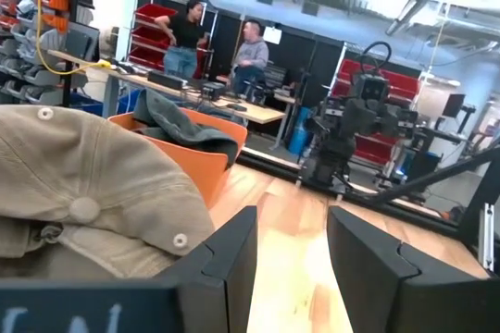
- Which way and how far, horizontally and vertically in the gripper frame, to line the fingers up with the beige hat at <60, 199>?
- left: 133 millimeters and down: 22 millimeters
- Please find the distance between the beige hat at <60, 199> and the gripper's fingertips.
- approx. 149 millimeters
